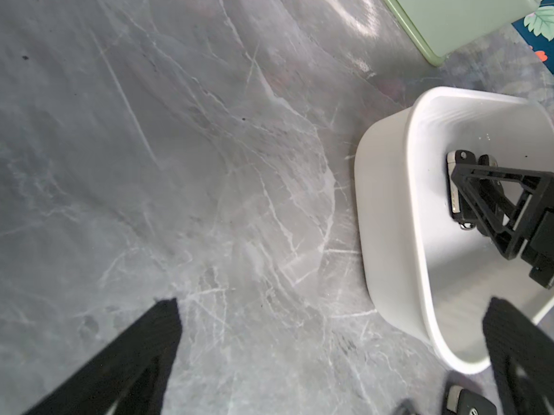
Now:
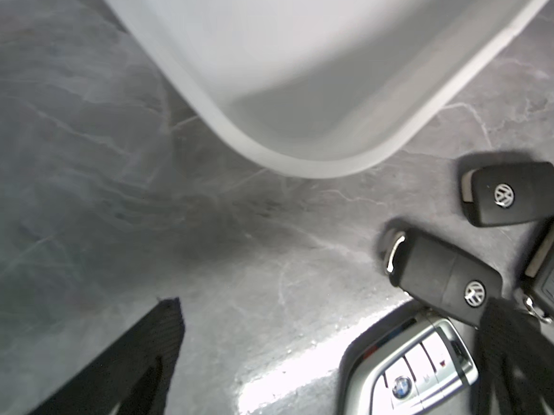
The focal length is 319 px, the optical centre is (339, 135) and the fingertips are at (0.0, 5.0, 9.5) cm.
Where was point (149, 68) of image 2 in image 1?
[330, 199]
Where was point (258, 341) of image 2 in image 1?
out of view
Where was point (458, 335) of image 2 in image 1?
out of view
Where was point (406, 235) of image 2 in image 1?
out of view
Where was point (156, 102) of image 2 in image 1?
[325, 226]
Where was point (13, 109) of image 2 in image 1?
[252, 178]
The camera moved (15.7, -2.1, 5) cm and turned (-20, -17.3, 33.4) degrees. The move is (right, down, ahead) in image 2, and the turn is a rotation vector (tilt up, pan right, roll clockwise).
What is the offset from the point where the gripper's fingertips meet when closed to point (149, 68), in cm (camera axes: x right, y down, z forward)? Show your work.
Match in image 1: (330, 199)
Lens distortion: small
With the camera's turn undone = (330, 199) rotated by (20, 17.3, -33.4) degrees = (430, 58)
Disparity in x = 430 - 149 = 281 px
Pixels from centre = 430 - 339 = 91 px
Depth = (focal length × move right - pixels from centre × move ahead) / disparity = (319 × 15.7 - 91 × 5) / 281 = (5008.3 - 455) / 281 = 4553.3 / 281 = 16.2 cm
Right of the camera ≈ -9.6 cm
Down from the camera ≈ -3.2 cm
Offset = (right, down, depth) - fingertips = (-9.6, -3.2, 16.2) - (0.0, 5.0, 9.5) = (-9.6, -8.2, 6.7) cm
Between the fingers? no
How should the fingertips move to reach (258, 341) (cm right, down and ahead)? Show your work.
Match in image 1: out of view, so can't triangulate
Depth by eye ≈ 16.0 cm
Right of the camera ≈ -4.0 cm
Down from the camera ≈ 9.7 cm
Offset = (right, down, depth) - fingertips = (-4.0, 9.7, 16.0) - (0.0, 5.0, 9.5) = (-4.0, 4.7, 6.5) cm
Between the fingers? no
